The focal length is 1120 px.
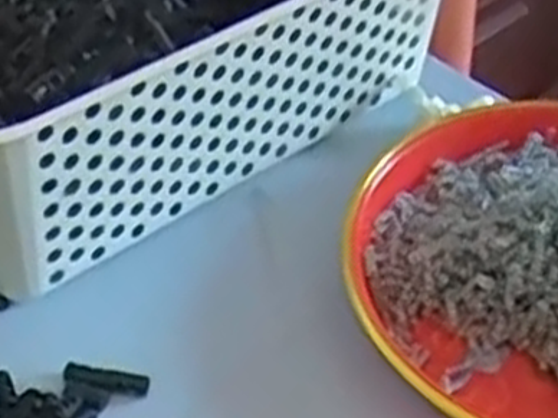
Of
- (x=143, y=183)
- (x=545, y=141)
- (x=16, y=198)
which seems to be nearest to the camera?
(x=16, y=198)

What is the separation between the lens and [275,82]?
1.740 feet

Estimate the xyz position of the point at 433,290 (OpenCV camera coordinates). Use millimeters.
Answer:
(70, 37, 508)

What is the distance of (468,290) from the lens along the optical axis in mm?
505

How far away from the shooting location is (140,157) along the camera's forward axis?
49.2 centimetres

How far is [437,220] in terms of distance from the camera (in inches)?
21.22

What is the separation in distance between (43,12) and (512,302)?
0.251 m

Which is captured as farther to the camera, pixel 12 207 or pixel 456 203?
pixel 456 203

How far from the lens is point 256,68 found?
20.06 inches

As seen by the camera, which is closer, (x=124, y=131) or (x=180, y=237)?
(x=124, y=131)

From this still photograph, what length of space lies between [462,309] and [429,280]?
0.020m

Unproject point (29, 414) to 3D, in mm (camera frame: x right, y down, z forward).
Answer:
(-101, 83, 458)

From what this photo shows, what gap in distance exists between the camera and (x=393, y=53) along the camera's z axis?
1.918ft

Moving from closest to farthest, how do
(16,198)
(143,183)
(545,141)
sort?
(16,198) < (143,183) < (545,141)

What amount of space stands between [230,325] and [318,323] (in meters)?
0.040

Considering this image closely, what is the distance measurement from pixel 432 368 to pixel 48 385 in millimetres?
165

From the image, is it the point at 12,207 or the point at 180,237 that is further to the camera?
the point at 180,237

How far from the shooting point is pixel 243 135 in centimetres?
54.0

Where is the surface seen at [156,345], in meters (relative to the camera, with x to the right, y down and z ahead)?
(-0.054, 0.060, 0.493)

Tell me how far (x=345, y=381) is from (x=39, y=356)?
13.3 cm

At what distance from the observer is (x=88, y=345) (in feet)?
1.605

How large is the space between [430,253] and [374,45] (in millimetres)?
119

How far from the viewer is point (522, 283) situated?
0.495m
